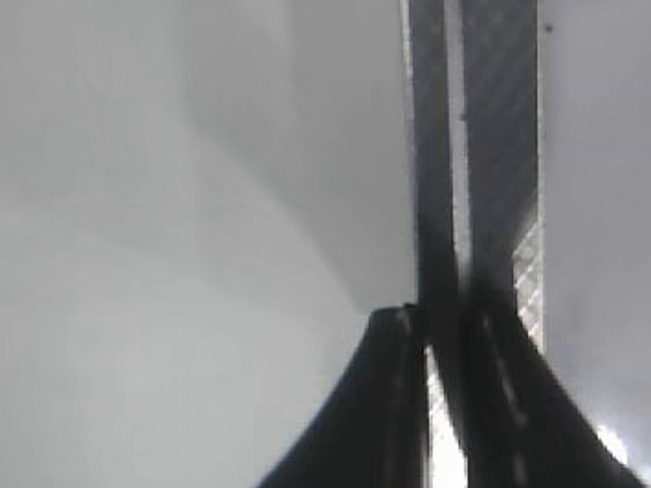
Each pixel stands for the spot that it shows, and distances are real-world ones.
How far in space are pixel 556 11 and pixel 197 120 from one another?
4.5 centimetres

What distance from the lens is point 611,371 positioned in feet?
0.40

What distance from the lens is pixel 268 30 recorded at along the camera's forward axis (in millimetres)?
105

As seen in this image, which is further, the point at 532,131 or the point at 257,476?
the point at 257,476

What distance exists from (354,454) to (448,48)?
0.05 metres

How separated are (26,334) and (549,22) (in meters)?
0.08

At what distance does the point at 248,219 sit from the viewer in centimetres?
11.7

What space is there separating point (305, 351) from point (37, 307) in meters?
0.04

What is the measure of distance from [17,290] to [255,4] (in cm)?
5.0

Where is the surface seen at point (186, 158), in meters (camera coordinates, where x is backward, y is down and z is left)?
(-0.114, -0.011, 0.017)

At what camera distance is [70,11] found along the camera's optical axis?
0.352ft

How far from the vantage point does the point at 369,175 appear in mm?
112

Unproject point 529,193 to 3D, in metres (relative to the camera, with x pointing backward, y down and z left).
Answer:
(-0.108, -0.006, -0.025)

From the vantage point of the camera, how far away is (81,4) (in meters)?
0.11

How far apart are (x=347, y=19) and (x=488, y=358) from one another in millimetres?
42

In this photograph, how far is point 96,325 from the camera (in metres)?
0.13

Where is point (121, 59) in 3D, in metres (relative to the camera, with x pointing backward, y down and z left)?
(-0.109, -0.022, 0.024)

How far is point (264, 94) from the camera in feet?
0.36

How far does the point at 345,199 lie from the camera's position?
11.4 cm

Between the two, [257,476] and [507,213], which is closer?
[507,213]

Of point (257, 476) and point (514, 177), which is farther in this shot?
point (257, 476)
